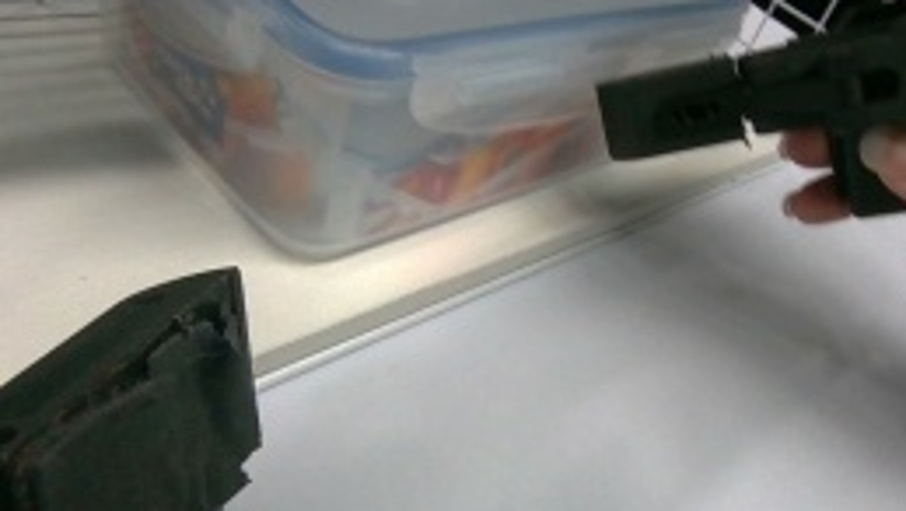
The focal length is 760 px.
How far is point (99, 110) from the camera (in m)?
0.216
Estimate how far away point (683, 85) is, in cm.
21.5
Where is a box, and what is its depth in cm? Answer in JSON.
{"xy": [379, 12], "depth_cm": 17.7}
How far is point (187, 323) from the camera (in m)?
0.074
